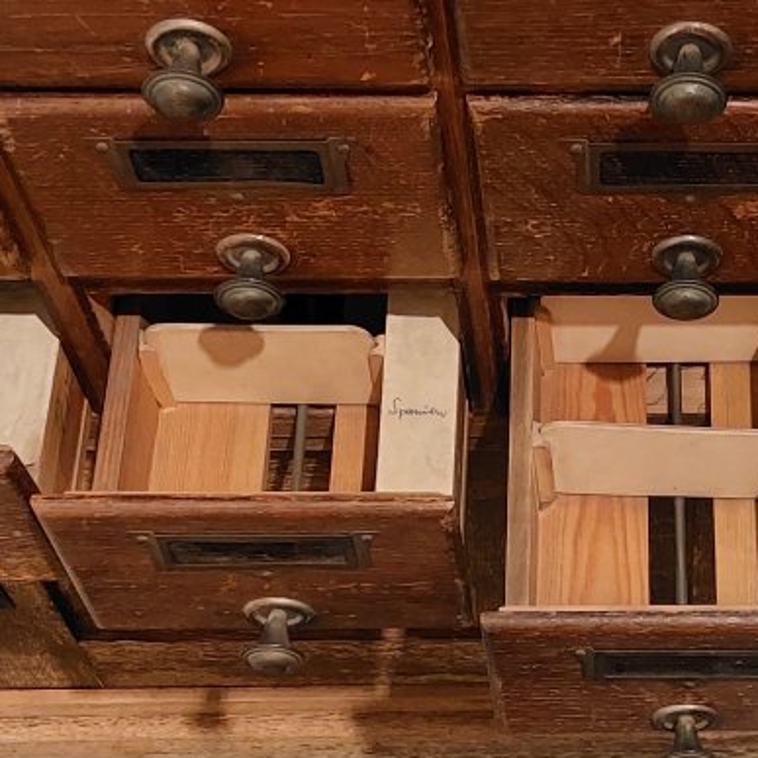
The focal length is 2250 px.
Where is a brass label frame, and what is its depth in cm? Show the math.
Position in the image: (314, 147)
Endpoints: (108, 161), (347, 165)
Size in pixels = √((347 − 108)² + (165 − 161)²) = 239 px
True size ≈ 8.4 cm
Depth = focal length × true size ÷ size in pixels = 2250 × 8.4 ÷ 239 = 79.1 cm
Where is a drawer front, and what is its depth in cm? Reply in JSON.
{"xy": [651, 212], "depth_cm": 82.5}
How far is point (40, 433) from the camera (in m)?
0.863
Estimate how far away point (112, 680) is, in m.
0.937
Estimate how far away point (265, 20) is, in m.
0.746
